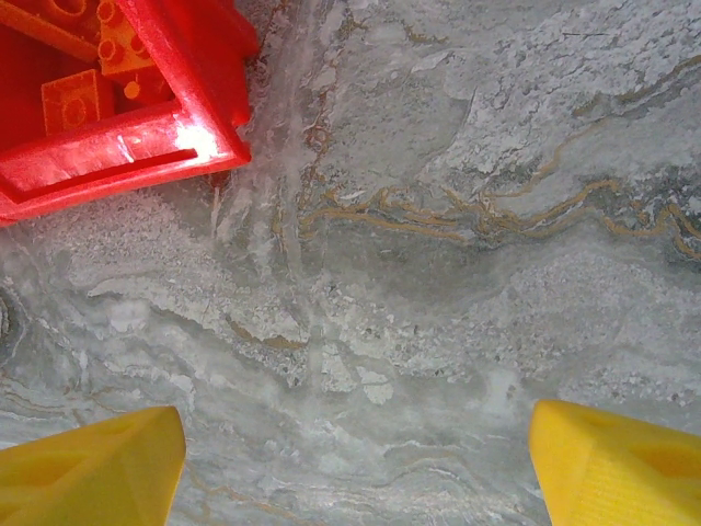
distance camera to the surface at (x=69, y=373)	217 millimetres.
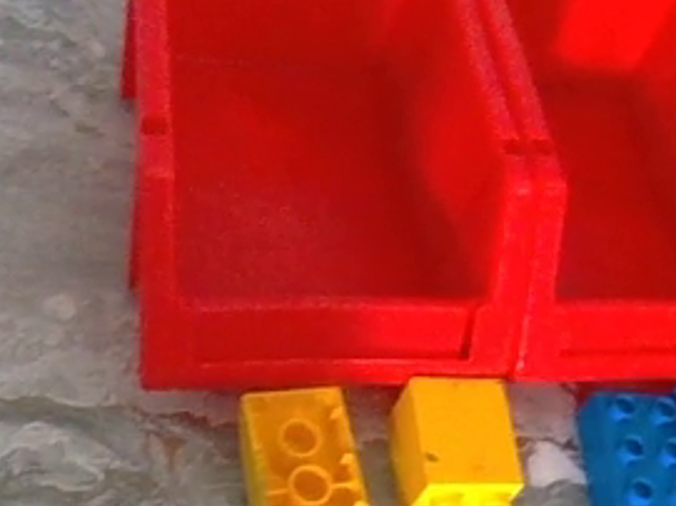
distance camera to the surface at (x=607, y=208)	418 millimetres.
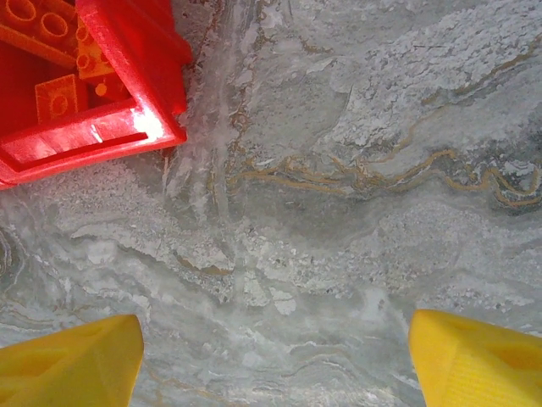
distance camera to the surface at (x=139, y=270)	206 millimetres.
